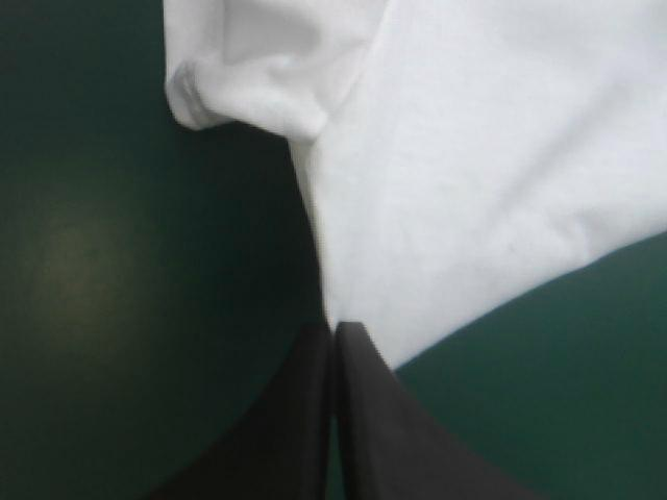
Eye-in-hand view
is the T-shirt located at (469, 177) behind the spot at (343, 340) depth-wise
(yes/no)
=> Yes.
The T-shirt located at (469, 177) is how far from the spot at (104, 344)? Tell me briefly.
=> 13.0 cm
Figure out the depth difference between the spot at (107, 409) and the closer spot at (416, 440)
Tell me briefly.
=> 10.0 cm behind.
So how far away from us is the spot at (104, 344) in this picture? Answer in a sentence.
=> It's roughly 16.9 cm from the lens.
